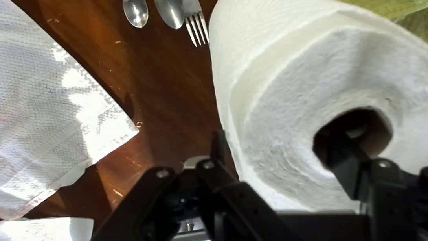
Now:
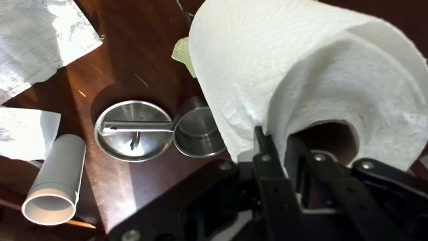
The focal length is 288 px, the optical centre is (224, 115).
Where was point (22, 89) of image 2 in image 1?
[46, 196]
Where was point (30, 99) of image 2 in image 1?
[56, 205]
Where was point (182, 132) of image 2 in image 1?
hidden
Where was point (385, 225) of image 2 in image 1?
on the gripper
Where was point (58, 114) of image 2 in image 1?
[90, 220]
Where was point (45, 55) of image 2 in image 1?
[70, 154]
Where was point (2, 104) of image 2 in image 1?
[23, 216]
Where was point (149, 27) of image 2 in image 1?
[198, 104]
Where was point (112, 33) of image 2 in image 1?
[151, 117]
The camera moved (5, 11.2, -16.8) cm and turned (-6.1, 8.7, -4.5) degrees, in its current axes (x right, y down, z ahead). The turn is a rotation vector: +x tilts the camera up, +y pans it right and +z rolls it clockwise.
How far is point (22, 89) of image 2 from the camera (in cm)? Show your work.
Same point in image 1: (46, 196)
Lens distortion: small
Without the rotation = (46, 196) rotated by (6.1, -8.7, 4.5) degrees = (-21, 154)
Parallax in y = 154 − 89 = 65 px
Pixels from centre = 154 − 115 = 39 px
Depth = (focal length × move down − pixels from centre × move ahead) ÷ parallax = (288 × 11.2 − 39 × (-16.8)) ÷ 65 = (3225.6 − (-655.2)) ÷ 65 = 3880.8 ÷ 65 = 59.7 cm
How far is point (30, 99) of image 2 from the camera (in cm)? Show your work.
Same point in image 1: (56, 205)
Lens distortion: small
Without the rotation = (56, 205) rotated by (6.1, -8.7, 4.5) degrees = (-9, 164)
Parallax in y = 164 − 99 = 65 px
Pixels from centre = 164 − 115 = 49 px
Depth = (focal length × move down − pixels from centre × move ahead) ÷ parallax = (288 × 11.2 − 49 × (-16.8)) ÷ 65 = (3225.6 − (-823.2)) ÷ 65 = 4048.8 ÷ 65 = 62.3 cm
